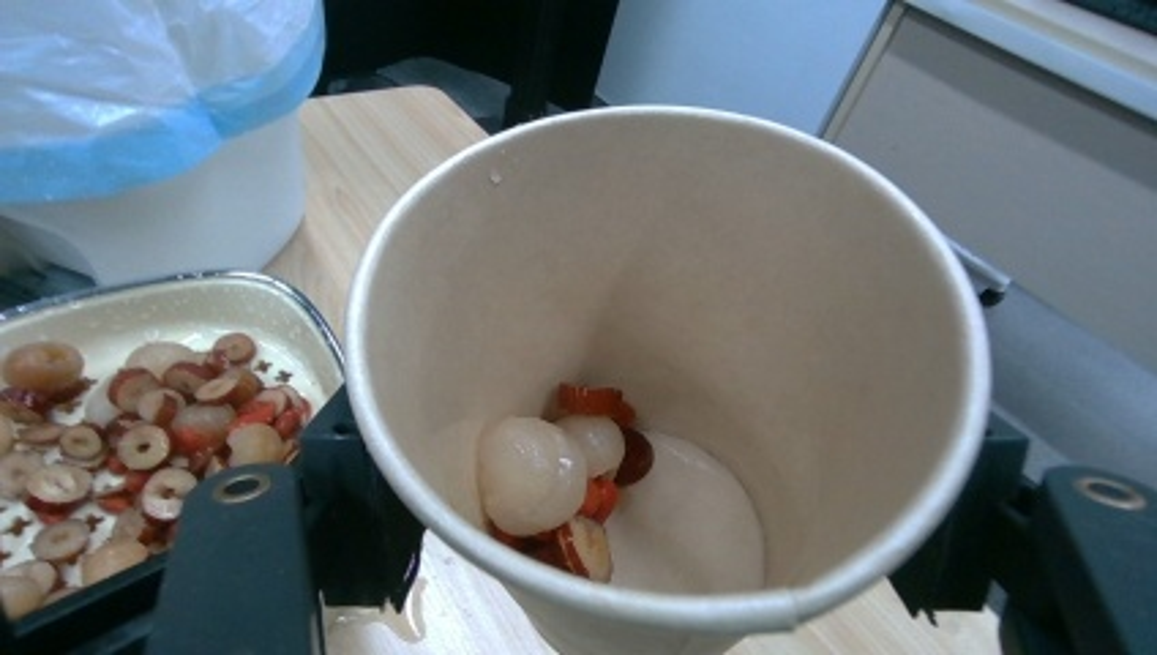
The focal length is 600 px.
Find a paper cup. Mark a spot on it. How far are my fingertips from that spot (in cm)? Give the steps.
Where the fingertips would meet: pixel (623, 362), depth: about 11.2 cm
Paper cup: pixel (667, 369), depth: about 15.2 cm
Ahead = object depth - fingertip depth = 15.2 - 11.2 = 4.0 cm
Right of the fingertips: about 1.4 cm
Down from the fingertips: about 0.4 cm
Straight-line distance = sqrt(ahead^2 + right^2 + down^2) = sqrt(4.0^2 + 1.4^2 + 0.4^2) = 4.3 cm
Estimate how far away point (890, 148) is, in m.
1.309
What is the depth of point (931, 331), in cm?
7.2
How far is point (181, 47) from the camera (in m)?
0.286
